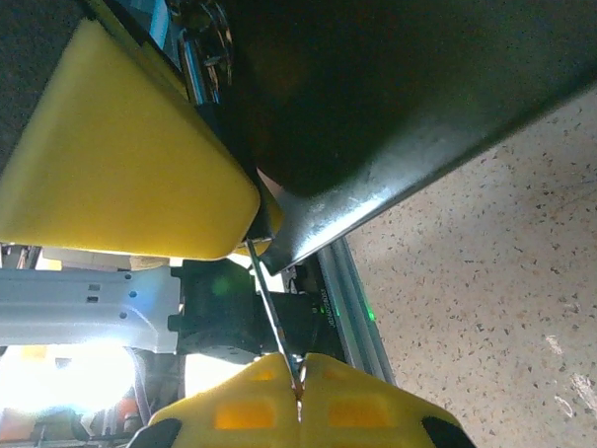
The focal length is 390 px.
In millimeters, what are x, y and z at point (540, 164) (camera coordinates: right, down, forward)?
(141, -35, 225)

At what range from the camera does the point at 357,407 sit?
7.2 cm

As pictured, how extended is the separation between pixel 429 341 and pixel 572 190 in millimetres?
132

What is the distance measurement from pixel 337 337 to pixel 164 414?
1.056 ft

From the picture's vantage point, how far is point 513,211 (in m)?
0.235

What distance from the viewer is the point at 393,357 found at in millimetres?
302

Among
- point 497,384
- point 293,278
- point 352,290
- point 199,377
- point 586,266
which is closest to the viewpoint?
point 586,266

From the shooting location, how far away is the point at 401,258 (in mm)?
315

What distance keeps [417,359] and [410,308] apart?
0.038 meters

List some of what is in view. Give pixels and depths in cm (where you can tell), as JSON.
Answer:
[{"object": "dark box", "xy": [391, 89]}, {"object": "key", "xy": [271, 317]}, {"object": "bench", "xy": [490, 267], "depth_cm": 24.1}, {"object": "padlock", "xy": [199, 50]}]

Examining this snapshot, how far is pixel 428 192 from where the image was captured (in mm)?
302

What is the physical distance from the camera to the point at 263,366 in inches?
3.22

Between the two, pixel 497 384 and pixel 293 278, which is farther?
pixel 293 278

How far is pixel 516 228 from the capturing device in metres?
0.231

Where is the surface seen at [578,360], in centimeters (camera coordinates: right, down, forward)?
(13.8, 6.7, 18.8)

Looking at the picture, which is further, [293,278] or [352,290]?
[293,278]

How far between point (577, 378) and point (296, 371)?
0.180 meters

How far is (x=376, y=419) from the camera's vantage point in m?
0.071
